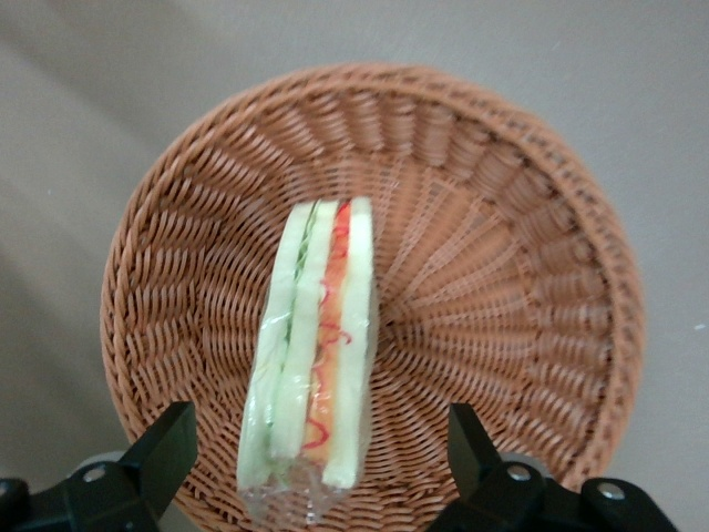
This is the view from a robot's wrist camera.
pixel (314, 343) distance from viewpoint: 0.190 m.
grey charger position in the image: Grey charger not found.
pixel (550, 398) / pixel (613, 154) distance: 0.151 m.
